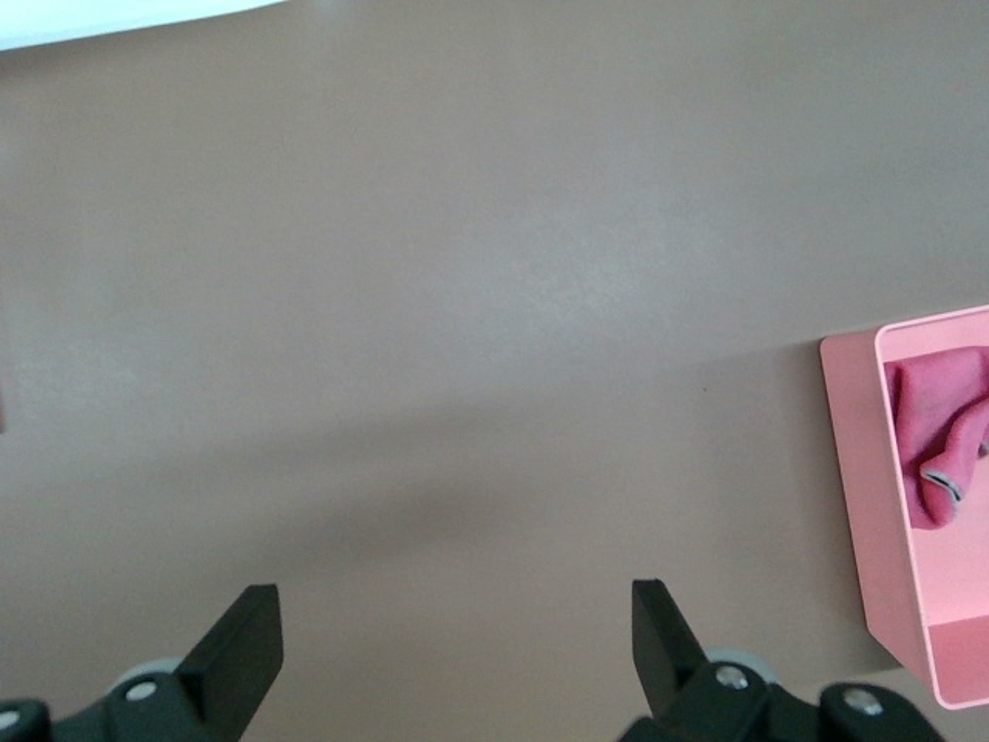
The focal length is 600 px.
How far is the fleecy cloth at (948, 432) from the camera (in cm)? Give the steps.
Physical size ≈ 13.6 cm
Edge pixels: (935, 353), (960, 501)
Size in pixels = √((960 - 935)² + (501 - 353)²) = 150 px
Depth = focal length · physical size / size in pixels = 600 · 13.6 / 150 = 54.4 cm
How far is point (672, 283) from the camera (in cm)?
56.6
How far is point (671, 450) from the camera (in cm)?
57.3
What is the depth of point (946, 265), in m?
0.568
